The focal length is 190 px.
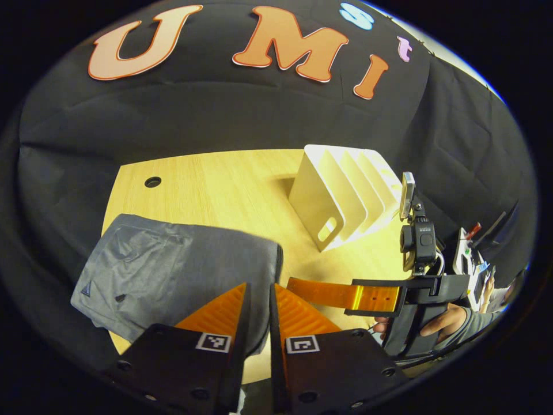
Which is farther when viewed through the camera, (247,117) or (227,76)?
(247,117)

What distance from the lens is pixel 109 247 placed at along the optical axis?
270 mm

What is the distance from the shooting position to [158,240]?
0.330 meters

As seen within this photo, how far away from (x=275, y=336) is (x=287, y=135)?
0.813 meters

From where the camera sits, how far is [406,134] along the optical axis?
1.040m

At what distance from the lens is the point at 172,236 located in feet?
1.141

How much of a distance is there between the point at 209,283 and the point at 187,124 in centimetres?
56.1

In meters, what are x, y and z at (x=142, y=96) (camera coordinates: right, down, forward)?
(-0.387, -0.386, 0.342)

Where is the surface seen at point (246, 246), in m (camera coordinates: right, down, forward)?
(-0.062, 0.095, 0.377)

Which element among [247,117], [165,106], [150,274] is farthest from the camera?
[247,117]

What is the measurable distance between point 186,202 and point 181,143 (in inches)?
11.02

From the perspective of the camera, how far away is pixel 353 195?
446 mm

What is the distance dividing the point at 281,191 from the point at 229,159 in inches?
10.08

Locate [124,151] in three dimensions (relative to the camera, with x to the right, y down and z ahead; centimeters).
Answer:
(-53.4, -23.3, 46.1)

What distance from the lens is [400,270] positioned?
0.487m

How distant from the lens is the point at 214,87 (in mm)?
438

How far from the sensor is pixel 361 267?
47.1 centimetres

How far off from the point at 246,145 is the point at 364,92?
0.644 meters

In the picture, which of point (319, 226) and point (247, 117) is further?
point (247, 117)

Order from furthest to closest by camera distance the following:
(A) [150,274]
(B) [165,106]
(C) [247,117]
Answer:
(C) [247,117] → (B) [165,106] → (A) [150,274]

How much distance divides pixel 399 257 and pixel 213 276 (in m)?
0.604

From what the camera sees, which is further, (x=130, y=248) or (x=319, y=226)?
(x=319, y=226)

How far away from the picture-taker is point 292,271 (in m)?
0.419
